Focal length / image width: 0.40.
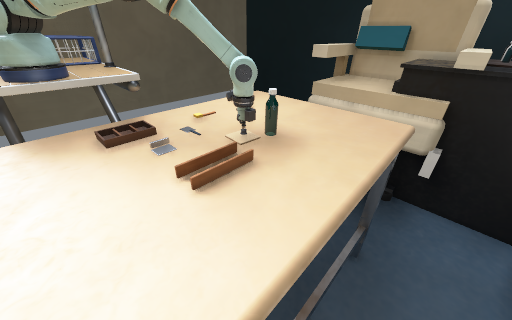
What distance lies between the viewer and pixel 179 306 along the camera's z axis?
289 millimetres

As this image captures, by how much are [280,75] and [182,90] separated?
1.844 metres

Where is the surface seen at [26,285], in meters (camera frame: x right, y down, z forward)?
(-0.325, 0.178, 0.309)

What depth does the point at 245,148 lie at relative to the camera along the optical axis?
2.263ft

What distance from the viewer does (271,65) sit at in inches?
159.26

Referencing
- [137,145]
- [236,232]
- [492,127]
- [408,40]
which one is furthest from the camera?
[408,40]

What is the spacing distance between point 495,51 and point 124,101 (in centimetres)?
464.1

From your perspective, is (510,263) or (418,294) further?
(510,263)

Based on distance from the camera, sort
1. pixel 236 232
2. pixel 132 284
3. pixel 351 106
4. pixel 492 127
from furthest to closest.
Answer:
pixel 351 106 > pixel 492 127 > pixel 236 232 > pixel 132 284

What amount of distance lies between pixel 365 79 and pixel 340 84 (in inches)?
15.54

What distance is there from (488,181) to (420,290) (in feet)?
2.673

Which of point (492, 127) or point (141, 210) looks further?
point (492, 127)

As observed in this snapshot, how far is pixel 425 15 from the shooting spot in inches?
64.63

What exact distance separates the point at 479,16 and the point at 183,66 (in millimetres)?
3813

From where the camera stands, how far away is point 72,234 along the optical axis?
1.272 ft

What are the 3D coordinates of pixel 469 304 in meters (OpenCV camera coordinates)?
(1.032, 0.698, 1.054)

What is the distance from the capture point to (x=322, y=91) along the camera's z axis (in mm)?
1776

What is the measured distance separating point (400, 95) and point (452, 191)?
73.8 centimetres

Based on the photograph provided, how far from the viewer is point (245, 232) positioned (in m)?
0.398

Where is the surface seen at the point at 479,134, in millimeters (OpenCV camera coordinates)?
(1311, -150, 1279)

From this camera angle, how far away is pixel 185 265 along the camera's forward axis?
1.115 ft

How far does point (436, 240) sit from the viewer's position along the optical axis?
4.536 ft

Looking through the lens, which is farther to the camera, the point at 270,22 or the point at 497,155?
the point at 270,22
